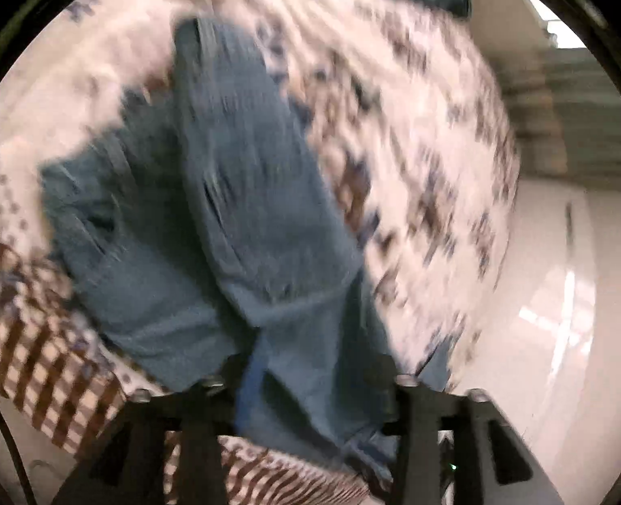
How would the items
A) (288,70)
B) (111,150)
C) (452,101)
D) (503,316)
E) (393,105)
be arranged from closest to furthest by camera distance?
(111,150), (288,70), (393,105), (452,101), (503,316)

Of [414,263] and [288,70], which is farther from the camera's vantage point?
[414,263]

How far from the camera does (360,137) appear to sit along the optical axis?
0.31 m

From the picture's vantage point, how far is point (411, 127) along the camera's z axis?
386mm

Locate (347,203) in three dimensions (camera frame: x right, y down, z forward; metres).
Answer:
(0.046, -0.062, 0.305)

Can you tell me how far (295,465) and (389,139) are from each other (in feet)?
1.83

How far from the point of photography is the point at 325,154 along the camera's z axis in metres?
0.28

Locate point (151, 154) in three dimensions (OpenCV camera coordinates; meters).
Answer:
(-0.125, -0.080, 0.156)

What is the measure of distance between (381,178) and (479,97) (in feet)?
2.55

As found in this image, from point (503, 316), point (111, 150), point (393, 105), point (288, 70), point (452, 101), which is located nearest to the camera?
point (111, 150)

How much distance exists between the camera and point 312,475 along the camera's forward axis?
32.9cm

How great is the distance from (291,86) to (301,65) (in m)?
0.04

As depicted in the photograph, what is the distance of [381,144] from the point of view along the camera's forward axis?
340 mm

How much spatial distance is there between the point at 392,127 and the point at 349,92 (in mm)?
97

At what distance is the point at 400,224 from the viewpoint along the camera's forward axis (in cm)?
37.1

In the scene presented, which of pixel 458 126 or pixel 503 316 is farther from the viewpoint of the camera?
pixel 503 316

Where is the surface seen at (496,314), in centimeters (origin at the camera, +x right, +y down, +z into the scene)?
(69.5, 21.7, 71.0)

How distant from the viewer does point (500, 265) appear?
0.77m

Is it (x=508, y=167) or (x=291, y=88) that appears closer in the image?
(x=291, y=88)

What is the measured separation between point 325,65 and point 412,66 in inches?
11.14

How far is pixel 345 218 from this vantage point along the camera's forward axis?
30.4 cm

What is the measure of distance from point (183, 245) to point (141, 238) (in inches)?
1.41

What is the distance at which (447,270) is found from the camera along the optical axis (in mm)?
482
